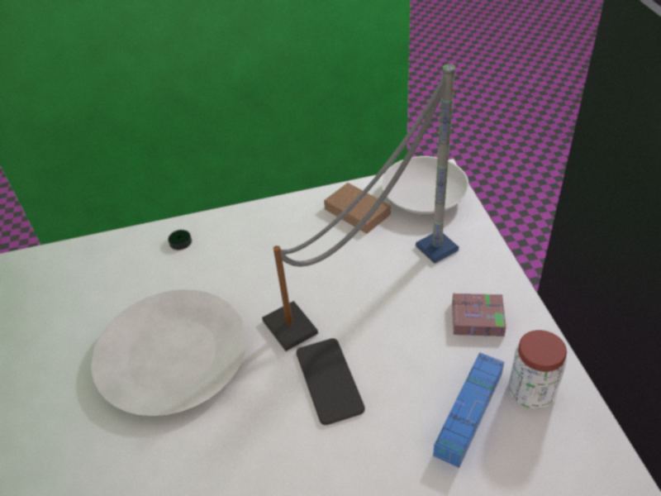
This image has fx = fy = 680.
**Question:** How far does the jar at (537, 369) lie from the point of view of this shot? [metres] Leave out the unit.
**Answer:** 1.01

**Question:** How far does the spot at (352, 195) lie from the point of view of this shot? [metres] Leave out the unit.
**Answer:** 1.44

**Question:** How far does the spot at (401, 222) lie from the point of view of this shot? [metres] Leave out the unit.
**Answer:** 1.41

